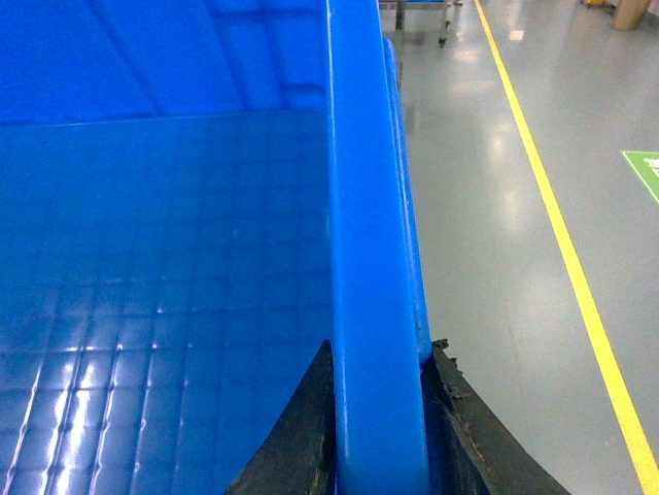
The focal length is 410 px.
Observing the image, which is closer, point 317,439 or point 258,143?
point 317,439

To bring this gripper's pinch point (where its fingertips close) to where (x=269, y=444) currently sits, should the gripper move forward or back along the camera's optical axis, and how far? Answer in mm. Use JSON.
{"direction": "back", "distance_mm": 35}

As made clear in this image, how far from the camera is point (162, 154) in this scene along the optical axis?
0.290 m

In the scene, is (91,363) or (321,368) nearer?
(321,368)

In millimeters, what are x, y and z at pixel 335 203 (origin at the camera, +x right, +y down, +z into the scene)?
(-1, -11, 88)

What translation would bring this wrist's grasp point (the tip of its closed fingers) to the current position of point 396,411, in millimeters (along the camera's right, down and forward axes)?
(1, 4, -30)

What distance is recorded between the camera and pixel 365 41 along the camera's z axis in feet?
0.347

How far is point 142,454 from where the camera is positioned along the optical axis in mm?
214

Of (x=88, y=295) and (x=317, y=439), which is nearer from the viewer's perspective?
(x=317, y=439)

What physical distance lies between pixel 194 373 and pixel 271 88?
18.6 cm

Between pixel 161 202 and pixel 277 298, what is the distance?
107mm

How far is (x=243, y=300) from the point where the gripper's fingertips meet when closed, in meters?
0.161

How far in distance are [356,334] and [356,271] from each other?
0.012 m

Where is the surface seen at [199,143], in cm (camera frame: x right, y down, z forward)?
(-9.8, -7.9, 29.1)

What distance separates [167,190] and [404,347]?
249 mm

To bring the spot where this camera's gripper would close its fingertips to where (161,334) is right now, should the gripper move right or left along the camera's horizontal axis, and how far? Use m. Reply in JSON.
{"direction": "left", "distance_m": 0.113}

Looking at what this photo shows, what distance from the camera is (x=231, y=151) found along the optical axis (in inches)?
11.33

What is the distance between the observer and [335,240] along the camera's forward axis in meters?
0.084

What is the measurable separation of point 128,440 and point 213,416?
47 mm

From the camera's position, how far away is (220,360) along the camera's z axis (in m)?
0.235

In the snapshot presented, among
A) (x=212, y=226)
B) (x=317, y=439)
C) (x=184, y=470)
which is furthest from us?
(x=212, y=226)

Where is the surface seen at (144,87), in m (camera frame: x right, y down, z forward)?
(-0.126, -0.110, 0.269)

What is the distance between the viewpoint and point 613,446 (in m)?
1.127

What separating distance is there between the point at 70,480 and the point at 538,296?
1.530 meters

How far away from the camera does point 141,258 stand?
263mm

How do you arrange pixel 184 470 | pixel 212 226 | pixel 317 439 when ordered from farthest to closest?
pixel 212 226 → pixel 184 470 → pixel 317 439

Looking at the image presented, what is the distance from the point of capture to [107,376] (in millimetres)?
235
